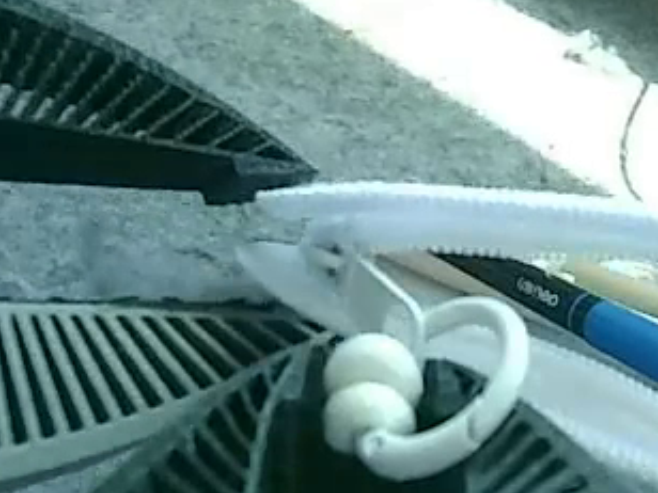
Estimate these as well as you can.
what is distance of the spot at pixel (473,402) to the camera 11.5 cm
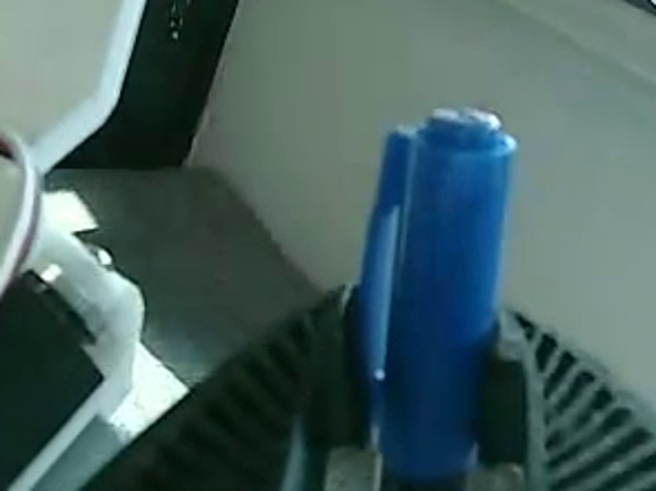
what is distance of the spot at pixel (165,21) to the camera 68.1 cm
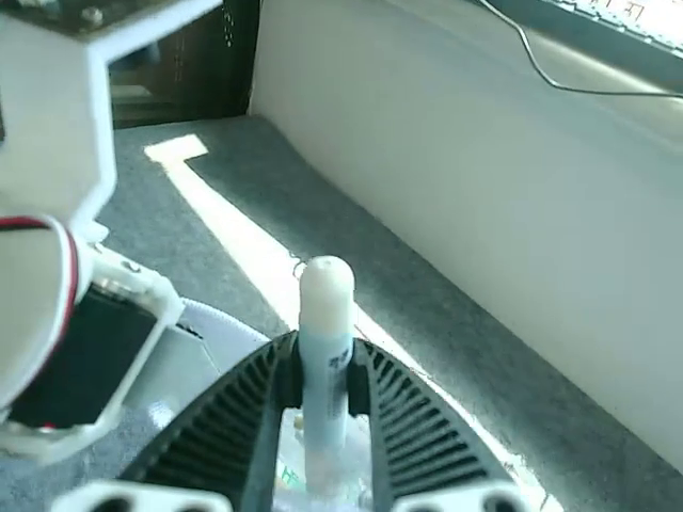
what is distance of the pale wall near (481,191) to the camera 46.8 cm
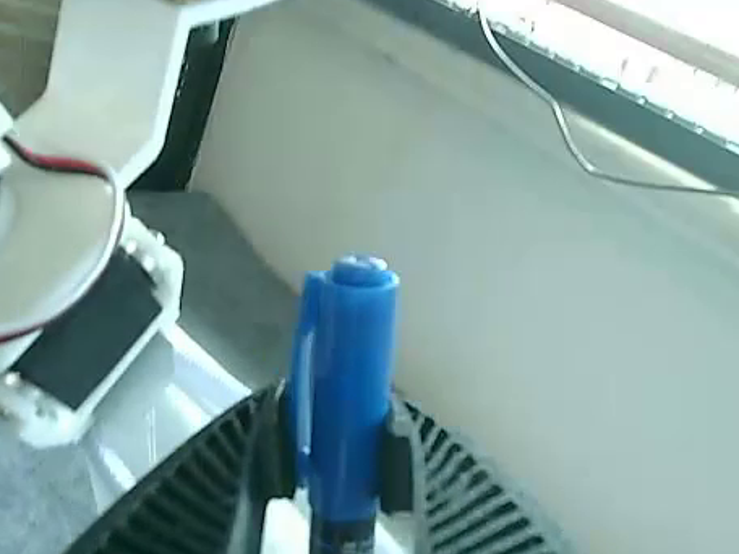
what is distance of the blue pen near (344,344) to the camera 11.1 cm
